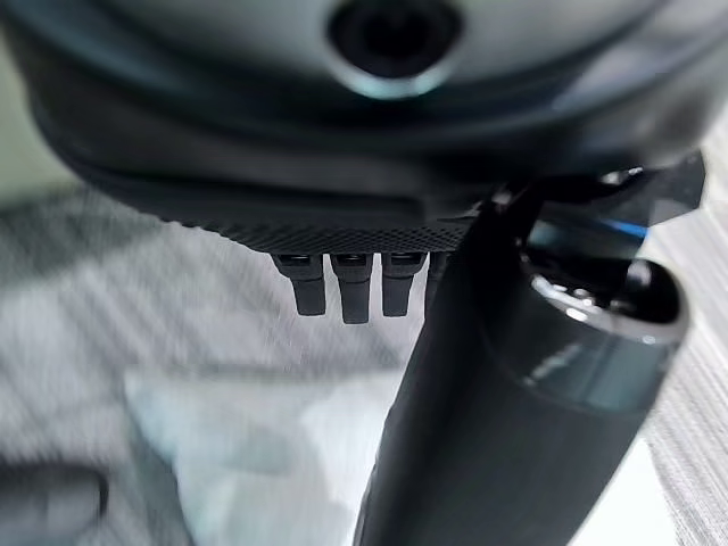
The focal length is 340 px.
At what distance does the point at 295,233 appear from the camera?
8.6 cm

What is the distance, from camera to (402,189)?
61mm

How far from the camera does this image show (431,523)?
0.078 metres

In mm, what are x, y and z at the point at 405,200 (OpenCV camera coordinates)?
(5, -16, 65)

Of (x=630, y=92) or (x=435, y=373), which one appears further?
(x=435, y=373)

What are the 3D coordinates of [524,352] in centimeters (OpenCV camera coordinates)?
(2.7, 1.2, 6.4)

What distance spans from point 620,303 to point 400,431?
0.053 m

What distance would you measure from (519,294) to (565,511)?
5.0 centimetres

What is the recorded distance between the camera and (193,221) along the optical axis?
7.5 cm

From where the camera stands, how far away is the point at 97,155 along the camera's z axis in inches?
2.32

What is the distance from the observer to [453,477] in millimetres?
71

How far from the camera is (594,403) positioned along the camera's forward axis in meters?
0.063

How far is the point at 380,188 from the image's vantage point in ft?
0.200

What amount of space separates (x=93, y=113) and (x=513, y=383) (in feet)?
0.277

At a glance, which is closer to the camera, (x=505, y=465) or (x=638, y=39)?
(x=638, y=39)

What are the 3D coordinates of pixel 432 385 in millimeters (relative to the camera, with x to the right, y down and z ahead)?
(12, 22, 78)

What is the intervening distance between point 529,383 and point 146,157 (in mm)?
79

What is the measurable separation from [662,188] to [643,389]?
37 mm

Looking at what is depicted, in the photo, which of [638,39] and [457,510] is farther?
[457,510]

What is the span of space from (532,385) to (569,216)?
0.032 meters

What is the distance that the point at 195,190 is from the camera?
2.54 inches
